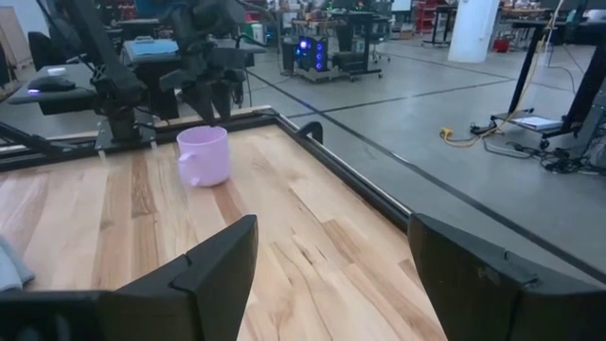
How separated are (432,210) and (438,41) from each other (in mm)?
5607

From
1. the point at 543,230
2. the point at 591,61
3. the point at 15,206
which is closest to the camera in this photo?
the point at 15,206

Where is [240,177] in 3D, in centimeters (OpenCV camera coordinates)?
(-12.4, 1.2, 59.4)

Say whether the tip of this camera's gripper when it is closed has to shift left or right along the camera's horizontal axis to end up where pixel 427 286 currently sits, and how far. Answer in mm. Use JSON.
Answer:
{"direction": "right", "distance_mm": 27}

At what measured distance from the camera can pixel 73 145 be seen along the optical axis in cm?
68.8

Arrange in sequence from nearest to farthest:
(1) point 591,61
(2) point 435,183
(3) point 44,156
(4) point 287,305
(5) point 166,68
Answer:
(4) point 287,305 → (3) point 44,156 → (5) point 166,68 → (2) point 435,183 → (1) point 591,61

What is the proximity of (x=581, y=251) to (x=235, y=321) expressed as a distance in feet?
7.06

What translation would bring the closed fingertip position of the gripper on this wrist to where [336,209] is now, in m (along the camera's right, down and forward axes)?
(0.042, 0.044, 0.391)

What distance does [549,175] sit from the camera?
2.28 metres

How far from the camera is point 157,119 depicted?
83.8cm

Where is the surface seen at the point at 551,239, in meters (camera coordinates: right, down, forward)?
(1.371, 0.374, 1.683)

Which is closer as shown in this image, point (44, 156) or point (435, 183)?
point (44, 156)

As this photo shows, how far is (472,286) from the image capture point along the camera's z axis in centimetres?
7.2

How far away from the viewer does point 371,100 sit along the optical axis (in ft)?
12.78

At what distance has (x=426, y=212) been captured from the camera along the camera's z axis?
6.247ft

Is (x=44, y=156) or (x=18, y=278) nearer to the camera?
(x=18, y=278)

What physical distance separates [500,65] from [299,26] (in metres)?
3.44

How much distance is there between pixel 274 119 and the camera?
844mm

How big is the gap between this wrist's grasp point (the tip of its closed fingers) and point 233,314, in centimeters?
4.5

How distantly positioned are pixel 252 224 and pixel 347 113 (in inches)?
138.52

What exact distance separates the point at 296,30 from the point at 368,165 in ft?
11.26

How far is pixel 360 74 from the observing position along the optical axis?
4911mm

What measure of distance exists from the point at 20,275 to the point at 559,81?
17.627ft

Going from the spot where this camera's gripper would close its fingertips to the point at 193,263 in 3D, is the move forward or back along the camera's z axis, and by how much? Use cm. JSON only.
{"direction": "back", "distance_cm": 4.0}

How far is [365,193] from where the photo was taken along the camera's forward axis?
1.715 ft

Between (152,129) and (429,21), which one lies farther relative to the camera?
(429,21)

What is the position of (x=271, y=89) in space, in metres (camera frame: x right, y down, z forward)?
(-0.469, -1.173, 4.396)
